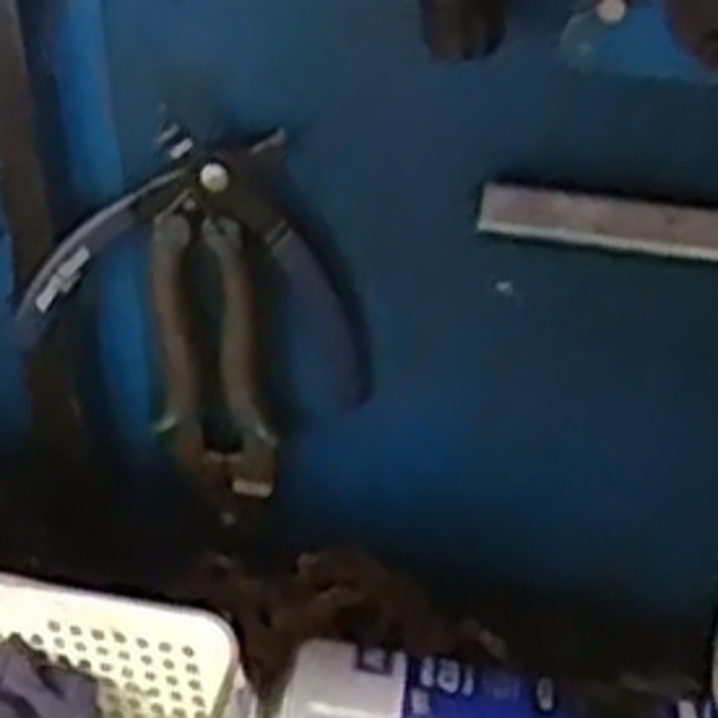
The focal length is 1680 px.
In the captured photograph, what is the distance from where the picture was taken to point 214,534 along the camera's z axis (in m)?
0.776

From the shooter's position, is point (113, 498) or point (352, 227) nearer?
point (352, 227)

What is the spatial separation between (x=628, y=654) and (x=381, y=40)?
0.318 m

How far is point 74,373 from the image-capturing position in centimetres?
73.0

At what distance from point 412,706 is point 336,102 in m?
0.244

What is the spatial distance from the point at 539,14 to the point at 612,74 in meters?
0.032

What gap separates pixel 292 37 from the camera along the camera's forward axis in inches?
23.71

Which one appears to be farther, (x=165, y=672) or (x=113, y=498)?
(x=113, y=498)

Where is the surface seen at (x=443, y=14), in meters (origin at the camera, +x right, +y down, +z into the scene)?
(0.028, -0.117, 0.570)

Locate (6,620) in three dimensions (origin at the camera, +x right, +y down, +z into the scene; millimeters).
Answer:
(-145, 108, 685)

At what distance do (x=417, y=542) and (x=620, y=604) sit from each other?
0.303ft

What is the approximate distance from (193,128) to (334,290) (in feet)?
0.293

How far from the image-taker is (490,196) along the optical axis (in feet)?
2.031

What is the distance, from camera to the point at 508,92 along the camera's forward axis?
0.584 metres

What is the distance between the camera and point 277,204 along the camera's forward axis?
0.649 meters

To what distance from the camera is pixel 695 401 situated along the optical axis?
663mm

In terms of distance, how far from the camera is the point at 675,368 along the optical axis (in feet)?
2.143

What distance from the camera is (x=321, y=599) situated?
0.764m

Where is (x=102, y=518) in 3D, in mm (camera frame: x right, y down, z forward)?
(-121, 76, 786)

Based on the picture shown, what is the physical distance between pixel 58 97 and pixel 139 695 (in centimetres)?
24.6
